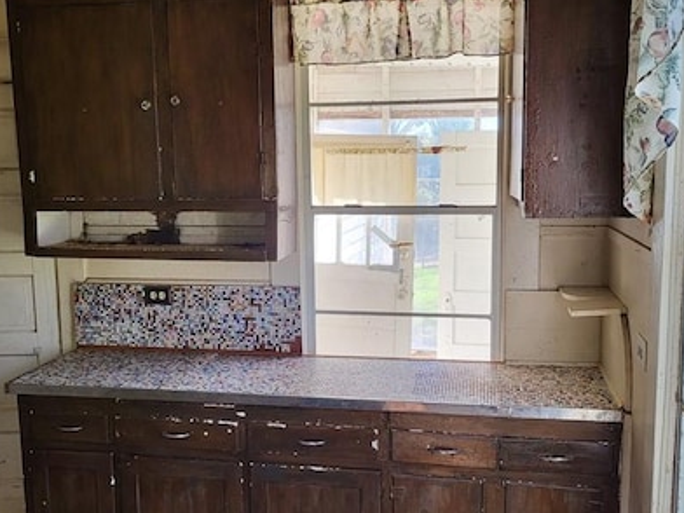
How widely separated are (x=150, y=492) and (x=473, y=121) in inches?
73.1

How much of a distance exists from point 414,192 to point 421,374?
0.71 metres

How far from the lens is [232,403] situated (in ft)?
8.28

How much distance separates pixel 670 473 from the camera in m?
1.96

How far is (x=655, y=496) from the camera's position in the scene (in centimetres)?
200

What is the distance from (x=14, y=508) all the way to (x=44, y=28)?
6.92ft

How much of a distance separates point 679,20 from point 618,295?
3.63 feet

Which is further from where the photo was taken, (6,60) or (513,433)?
(6,60)

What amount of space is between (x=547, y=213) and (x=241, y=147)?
1105mm

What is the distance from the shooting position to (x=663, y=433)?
195 centimetres

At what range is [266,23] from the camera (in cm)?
256

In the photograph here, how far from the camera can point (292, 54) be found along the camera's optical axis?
277 cm

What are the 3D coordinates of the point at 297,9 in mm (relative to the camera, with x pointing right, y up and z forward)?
(-170, 935, 2734)

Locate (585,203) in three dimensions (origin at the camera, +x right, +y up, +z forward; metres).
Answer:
(0.74, 0.16, 2.22)

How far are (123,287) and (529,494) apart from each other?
1820 millimetres

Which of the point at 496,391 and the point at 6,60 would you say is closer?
the point at 496,391

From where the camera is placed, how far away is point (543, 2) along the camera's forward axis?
7.13ft

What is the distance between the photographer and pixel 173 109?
2.64m

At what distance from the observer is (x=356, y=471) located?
8.09 ft

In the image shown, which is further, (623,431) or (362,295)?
(362,295)

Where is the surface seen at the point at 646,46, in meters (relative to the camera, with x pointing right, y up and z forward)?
(0.72, 0.50, 1.73)
